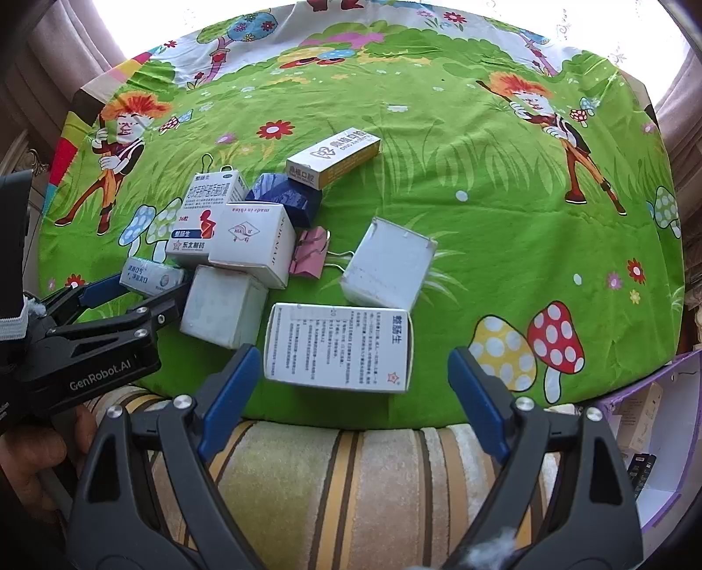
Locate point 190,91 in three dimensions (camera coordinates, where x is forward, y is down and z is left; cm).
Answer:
(31.6, -30.7, 27.9)

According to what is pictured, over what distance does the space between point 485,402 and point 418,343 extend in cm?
8.6

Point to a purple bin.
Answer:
[658,439]

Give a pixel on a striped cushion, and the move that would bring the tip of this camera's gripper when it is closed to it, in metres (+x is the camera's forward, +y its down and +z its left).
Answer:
[351, 482], offset (-0.031, 0.062, 0.003)

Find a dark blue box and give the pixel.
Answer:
(285,197)

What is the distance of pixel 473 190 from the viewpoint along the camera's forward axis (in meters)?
0.198

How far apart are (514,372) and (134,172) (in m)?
0.453

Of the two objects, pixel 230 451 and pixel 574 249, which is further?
pixel 574 249

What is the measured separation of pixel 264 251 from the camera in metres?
0.143

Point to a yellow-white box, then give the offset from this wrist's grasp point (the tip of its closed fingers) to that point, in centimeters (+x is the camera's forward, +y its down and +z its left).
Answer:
(334, 156), offset (4.7, -11.8, 1.6)

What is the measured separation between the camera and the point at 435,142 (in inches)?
8.66

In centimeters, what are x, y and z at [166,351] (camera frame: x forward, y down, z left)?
(16.4, 6.1, 14.5)

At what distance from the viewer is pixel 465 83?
267mm

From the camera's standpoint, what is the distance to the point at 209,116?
26.8cm

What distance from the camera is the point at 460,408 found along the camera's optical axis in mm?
144

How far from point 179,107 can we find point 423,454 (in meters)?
0.504

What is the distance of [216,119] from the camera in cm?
26.2

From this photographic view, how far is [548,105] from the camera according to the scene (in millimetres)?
257

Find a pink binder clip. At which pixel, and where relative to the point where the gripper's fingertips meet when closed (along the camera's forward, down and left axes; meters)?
[309, 257], offset (0.041, -0.046, 0.030)

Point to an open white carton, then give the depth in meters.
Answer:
[386, 268], 0.143 meters

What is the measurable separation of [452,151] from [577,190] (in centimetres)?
14.4

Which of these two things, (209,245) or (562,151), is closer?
(209,245)

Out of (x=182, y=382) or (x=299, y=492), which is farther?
(x=182, y=382)
